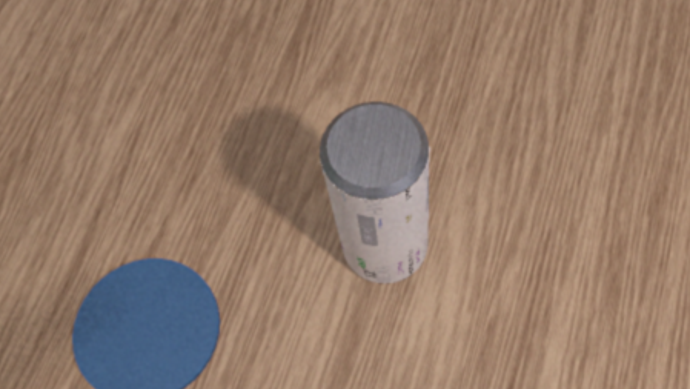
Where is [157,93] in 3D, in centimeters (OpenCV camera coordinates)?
(-13.0, -7.0, 57.8)

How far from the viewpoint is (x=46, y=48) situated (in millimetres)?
602

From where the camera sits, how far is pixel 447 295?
1.640 feet

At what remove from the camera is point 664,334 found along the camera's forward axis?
1.570 ft

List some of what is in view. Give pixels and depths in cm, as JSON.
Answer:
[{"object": "coaster", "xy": [146, 331], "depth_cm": 50.3}, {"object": "can", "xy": [378, 188], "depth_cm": 38.6}]

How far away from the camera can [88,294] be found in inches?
20.33

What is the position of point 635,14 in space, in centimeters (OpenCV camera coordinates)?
(20.3, -12.6, 57.2)

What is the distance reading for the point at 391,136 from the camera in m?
0.40

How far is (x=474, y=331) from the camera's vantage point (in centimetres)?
49.0

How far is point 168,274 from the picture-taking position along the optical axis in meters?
0.52

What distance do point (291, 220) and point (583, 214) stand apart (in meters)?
0.18

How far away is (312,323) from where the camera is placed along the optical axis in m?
0.50
